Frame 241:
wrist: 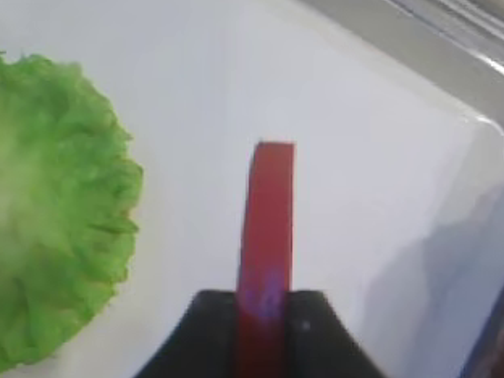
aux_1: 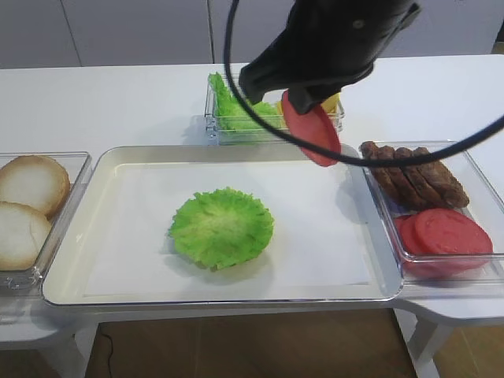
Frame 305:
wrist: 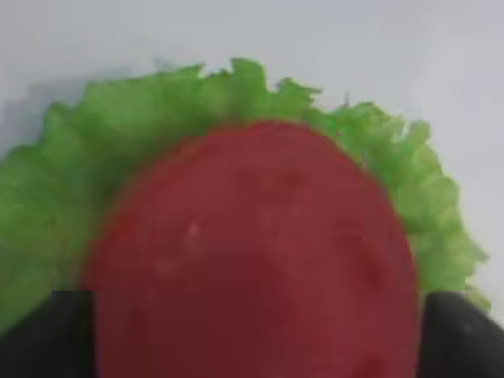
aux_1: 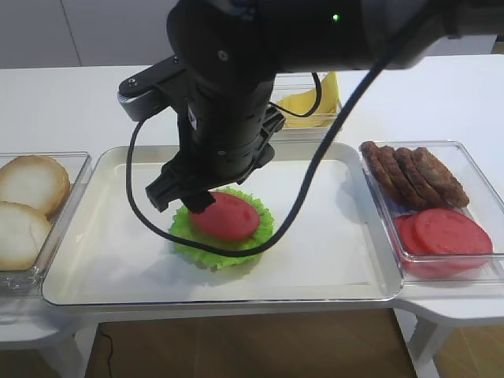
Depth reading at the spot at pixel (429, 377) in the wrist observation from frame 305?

Approx. 5.2 inches

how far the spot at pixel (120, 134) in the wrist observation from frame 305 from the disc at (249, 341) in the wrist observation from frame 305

Approx. 2.4 inches

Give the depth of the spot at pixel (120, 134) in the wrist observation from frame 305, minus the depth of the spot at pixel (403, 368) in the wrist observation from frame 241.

-5.8 inches

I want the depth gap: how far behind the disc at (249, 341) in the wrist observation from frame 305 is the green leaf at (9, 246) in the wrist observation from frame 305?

Approx. 1.6 inches

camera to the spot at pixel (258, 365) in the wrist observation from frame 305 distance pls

Approx. 4.9 inches

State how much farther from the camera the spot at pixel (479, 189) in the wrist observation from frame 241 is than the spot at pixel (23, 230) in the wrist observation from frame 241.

Approx. 2.0 inches

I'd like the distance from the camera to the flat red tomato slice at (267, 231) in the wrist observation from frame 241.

Approx. 4.6 inches

